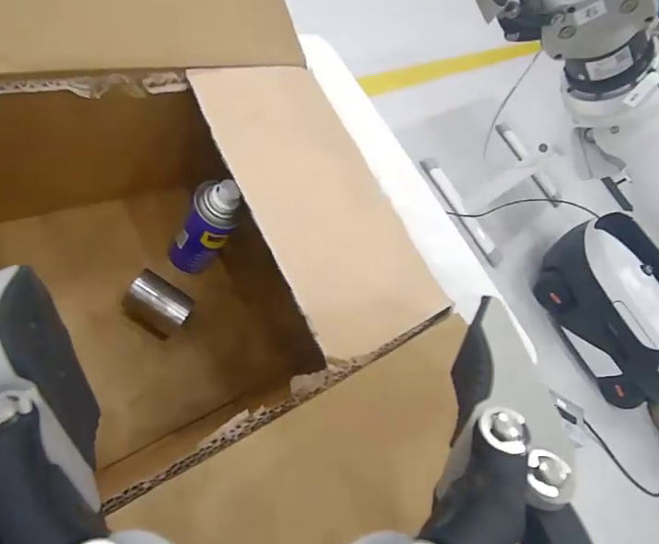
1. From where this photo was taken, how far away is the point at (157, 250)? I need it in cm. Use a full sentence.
The range from the camera to the point at (157, 250) is 39.4 centimeters.
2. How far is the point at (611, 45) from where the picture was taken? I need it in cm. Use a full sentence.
The z-distance from the camera to the point at (611, 45) is 34.1 centimeters.
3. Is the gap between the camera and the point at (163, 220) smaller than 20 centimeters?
No
